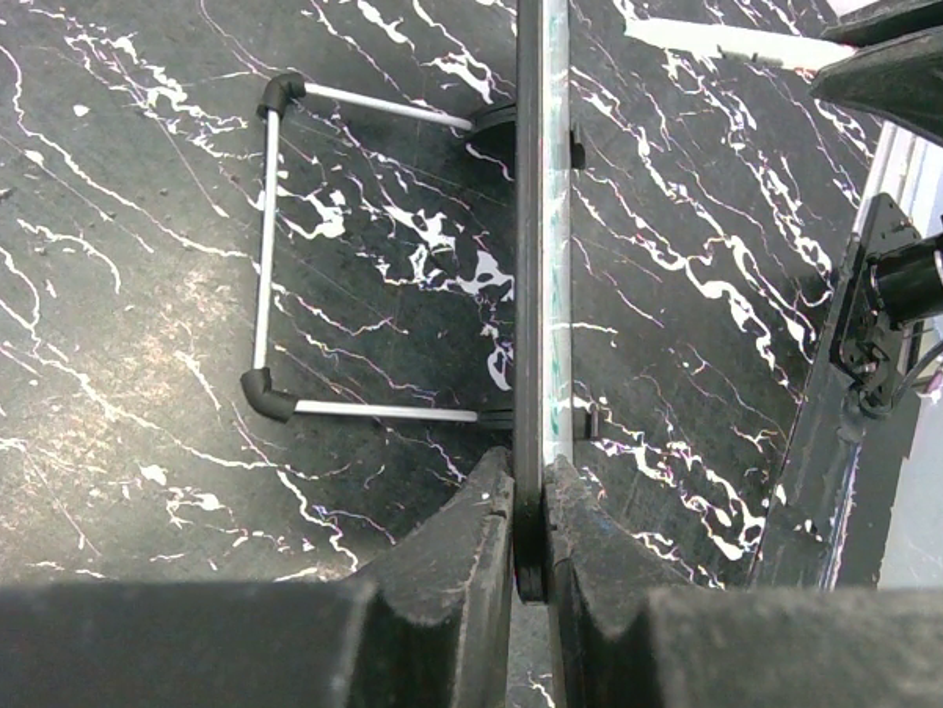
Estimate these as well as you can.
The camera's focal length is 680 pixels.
What distance is the board located at (543,237) from the robot's fingertips? Answer in inches. Digits only.
Answer:
1.9
